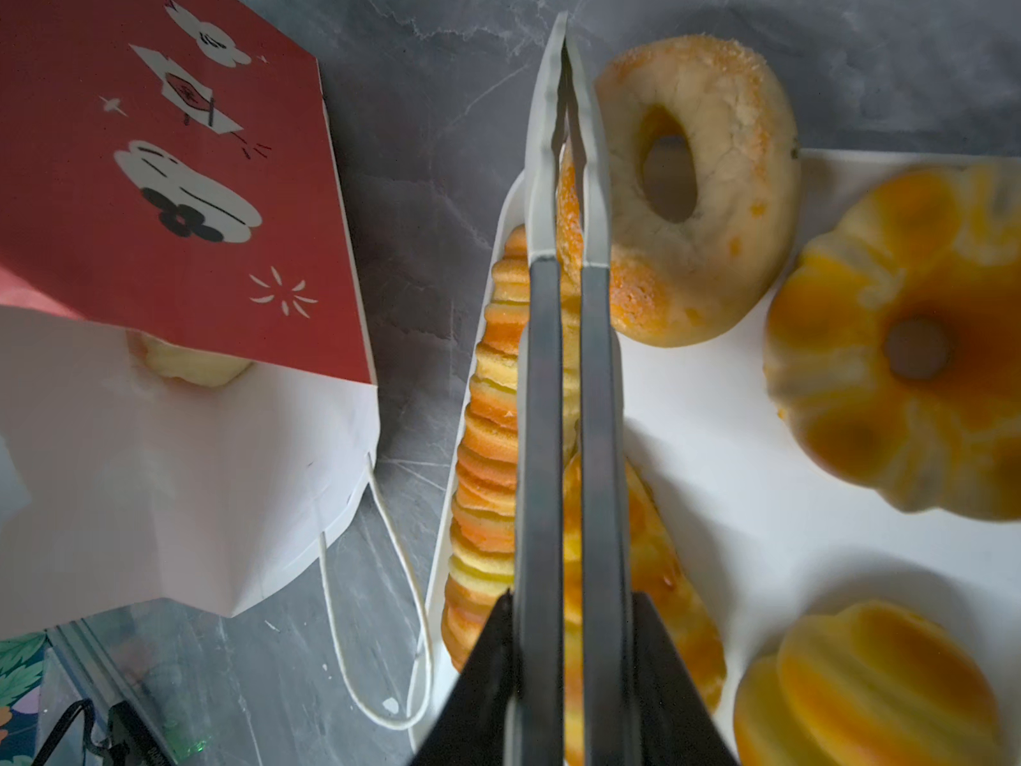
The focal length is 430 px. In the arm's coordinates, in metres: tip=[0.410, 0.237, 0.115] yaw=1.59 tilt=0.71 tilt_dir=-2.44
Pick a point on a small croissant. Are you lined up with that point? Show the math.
Small croissant: at (859, 690)
Spot straight below the gripper: (666, 521)
Gap right in the picture ~ 0.058 m
Gap up in the picture ~ -0.032 m
Picture right, in the arm's axes = (cos(yaw), sin(yaw)) = (cos(1.59), sin(1.59)) = (-0.019, 1.000)
Picture up, in the arm's axes = (-sin(yaw), cos(yaw)) = (-1.000, -0.019)
Move = gap right * picture right + gap up * picture up = 0.058 * (-0.019, 1.000) + (-0.032) * (-1.000, -0.019) = (0.031, 0.059) m
Target = tip + move = (0.410, 0.237) + (0.031, 0.059) = (0.441, 0.296) m
Length of the move = sqrt(0.031**2 + 0.059**2) = 0.067 m
Lined up (within 0.02 m)? 0.067 >= 0.02, so no
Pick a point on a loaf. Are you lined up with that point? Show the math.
Loaf: at (487, 431)
Spot straight below the gripper: (666, 521)
Gap right in the picture ~ -0.070 m
Gap up in the picture ~ 0.031 m
Picture right, in the arm's axes = (cos(yaw), sin(yaw)) = (cos(1.59), sin(1.59)) = (-0.019, 1.000)
Picture up, in the arm's axes = (-sin(yaw), cos(yaw)) = (-1.000, -0.019)
Move = gap right * picture right + gap up * picture up = -0.070 * (-0.019, 1.000) + 0.031 * (-1.000, -0.019) = (-0.030, -0.071) m
Target = tip + move = (0.410, 0.237) + (-0.030, -0.071) = (0.380, 0.166) m
Length of the move = sqrt((-0.030)**2 + (-0.071)**2) = 0.077 m
Lined up (within 0.02 m)? 0.077 >= 0.02, so no
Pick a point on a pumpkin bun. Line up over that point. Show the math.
Pumpkin bun: at (964, 345)
Spot straight below the gripper: (666, 521)
Gap right in the picture ~ 0.088 m
Gap up in the picture ~ 0.058 m
Picture right, in the arm's axes = (cos(yaw), sin(yaw)) = (cos(1.59), sin(1.59)) = (-0.019, 1.000)
Picture up, in the arm's axes = (-sin(yaw), cos(yaw)) = (-1.000, -0.019)
Move = gap right * picture right + gap up * picture up = 0.088 * (-0.019, 1.000) + 0.058 * (-1.000, -0.019) = (-0.060, 0.087) m
Target = tip + move = (0.410, 0.237) + (-0.060, 0.087) = (0.350, 0.324) m
Length of the move = sqrt((-0.060)**2 + 0.087**2) = 0.106 m
Lined up before moving (within 0.02 m)? 0.106 >= 0.02, so no
